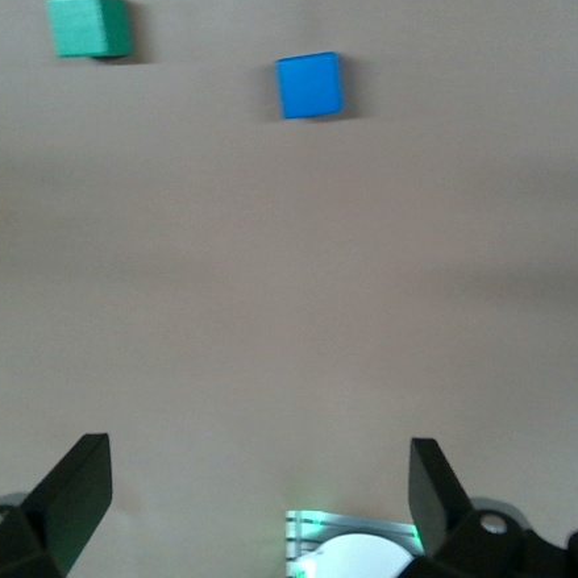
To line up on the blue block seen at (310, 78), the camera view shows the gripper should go up.
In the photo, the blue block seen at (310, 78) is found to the right of the gripper.
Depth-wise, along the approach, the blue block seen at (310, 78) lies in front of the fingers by 28.6 centimetres.
